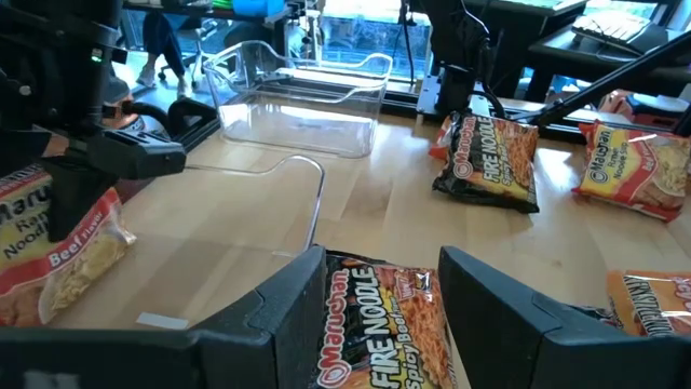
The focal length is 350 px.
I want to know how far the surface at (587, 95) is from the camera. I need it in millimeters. Maybe 536 millimeters.
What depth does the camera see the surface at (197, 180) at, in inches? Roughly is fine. It's about 17 inches away.
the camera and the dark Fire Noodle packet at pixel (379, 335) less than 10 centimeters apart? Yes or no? no
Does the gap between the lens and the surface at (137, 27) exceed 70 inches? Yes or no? yes
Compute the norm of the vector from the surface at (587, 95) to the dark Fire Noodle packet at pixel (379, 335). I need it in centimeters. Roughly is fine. About 52 centimeters, straight-line.
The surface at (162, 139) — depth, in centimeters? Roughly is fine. I'd estimate 24 centimeters.
